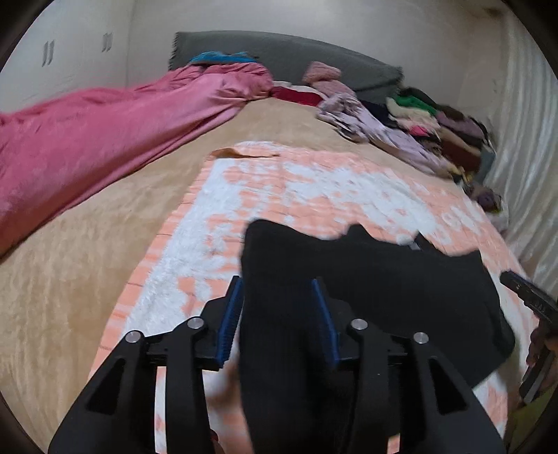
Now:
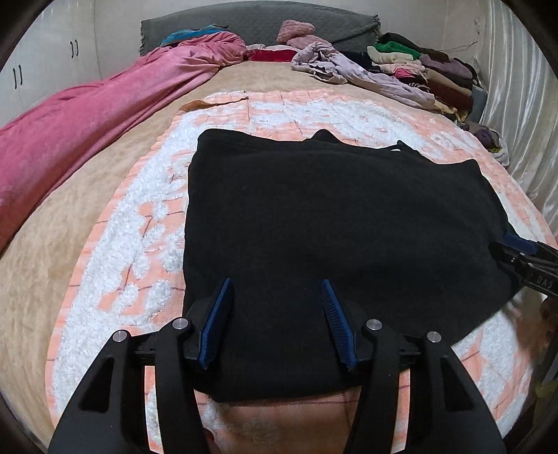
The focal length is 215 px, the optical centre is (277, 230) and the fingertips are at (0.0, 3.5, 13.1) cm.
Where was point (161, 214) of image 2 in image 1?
[205, 296]
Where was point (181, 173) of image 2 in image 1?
[222, 249]
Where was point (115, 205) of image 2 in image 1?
[149, 268]
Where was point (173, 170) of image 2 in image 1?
[213, 243]
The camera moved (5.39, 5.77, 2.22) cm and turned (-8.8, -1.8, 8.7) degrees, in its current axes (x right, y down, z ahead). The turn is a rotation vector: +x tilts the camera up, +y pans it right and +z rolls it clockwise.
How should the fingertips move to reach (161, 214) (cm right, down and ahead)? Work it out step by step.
In image 1: (205, 296)
Lens distortion: too large to triangulate
Estimated depth ≈ 18.2 cm
Right of the camera ≈ -10.9 cm
Down from the camera ≈ -1.5 cm
From the fingertips = (right, down, depth) - fingertips = (-10.9, -1.5, 18.2) - (0.0, 3.5, 13.1) = (-10.9, -5.0, 5.1) cm
Is that point where the fingertips would close? no
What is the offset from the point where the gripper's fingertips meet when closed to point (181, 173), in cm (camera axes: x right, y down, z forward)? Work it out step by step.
In image 1: (222, 249)
Lens distortion: too large to triangulate
Estimated depth ≈ 22.2 cm
Right of the camera ≈ -10.9 cm
Down from the camera ≈ -6.4 cm
From the fingertips = (right, down, depth) - fingertips = (-10.9, -6.4, 22.2) - (0.0, 3.5, 13.1) = (-10.9, -9.9, 9.1) cm
Is that point where the fingertips would close? no
